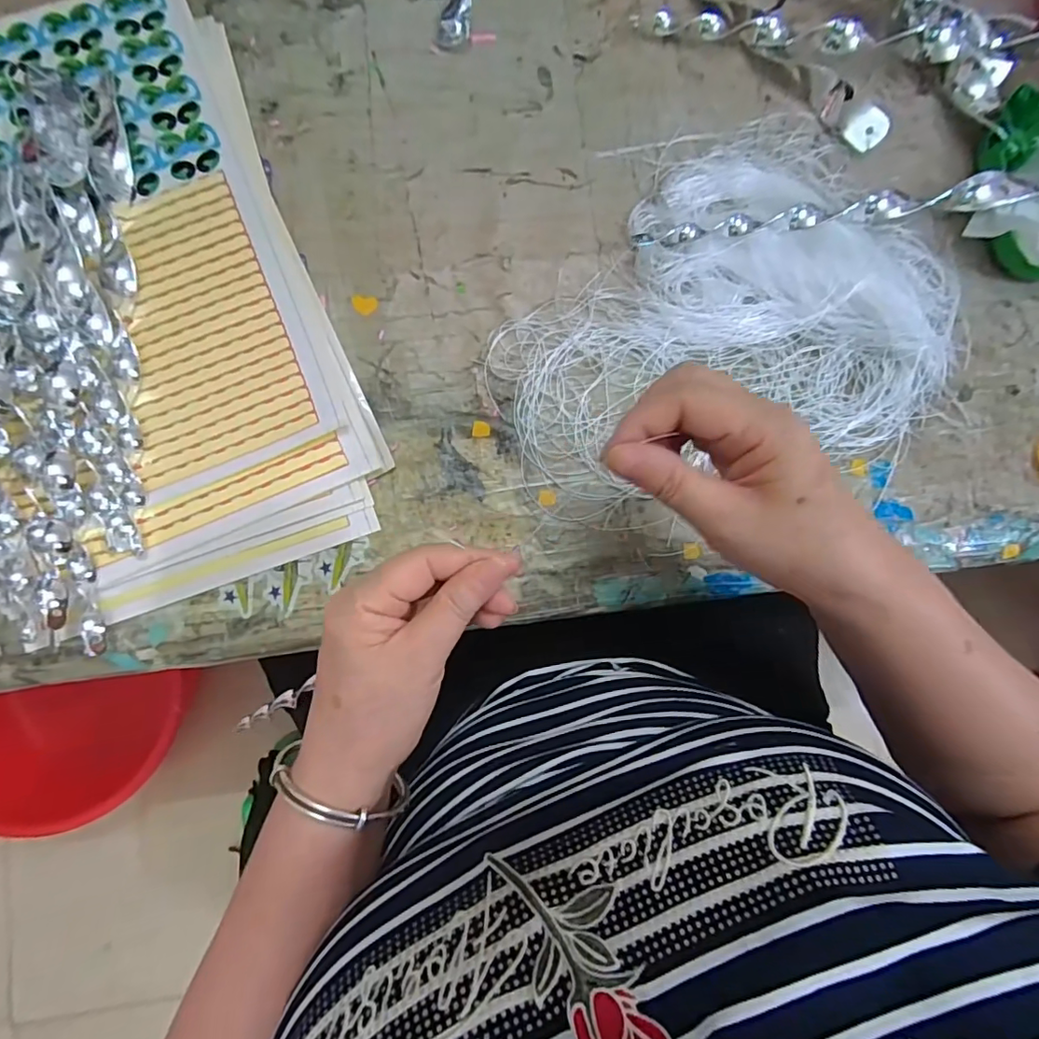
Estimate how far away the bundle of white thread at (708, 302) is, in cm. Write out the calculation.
Edges: (563, 515), (870, 225)
Actual size ≈ 28.2 cm
Apparent size = √((870 - 563)² + (515 - 225)²) = 422 px
Focal length ≈ 520 px
Distance from the camera = focal length · actual size / apparent size = 520 · 28.2 / 422 = 34.7 cm
